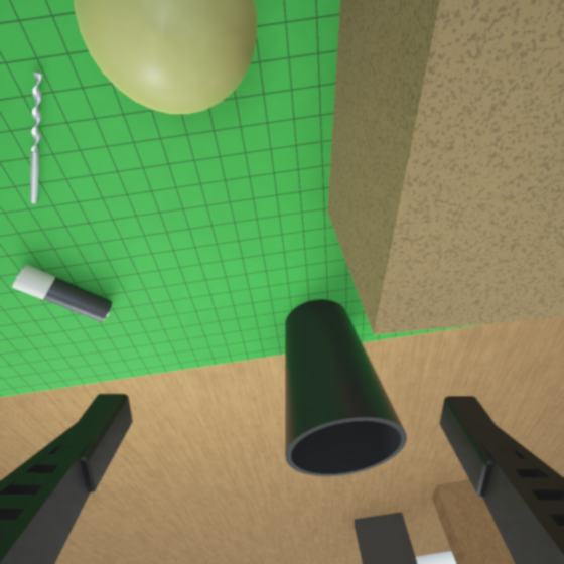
How deep is the ball at <171, 48> relative to the fingertips, in the gripper's pointing direction?
=> ~29 millimeters
How deep is the battery at <62, 293> relative to the fingertips, in the gripper's pointing direction?
=> ~104 millimeters
How deep is the drill bit at <36, 138> relative to the fingertips, in the gripper's pointing direction?
=> ~86 millimeters
How deep is the cup at <332, 396> relative to the fingertips, in the gripper's pointing direction?
=> ~66 millimeters
How deep is point <335, 440> relative to the fingertips, in the gripper's pointing direction?
=> ~91 millimeters
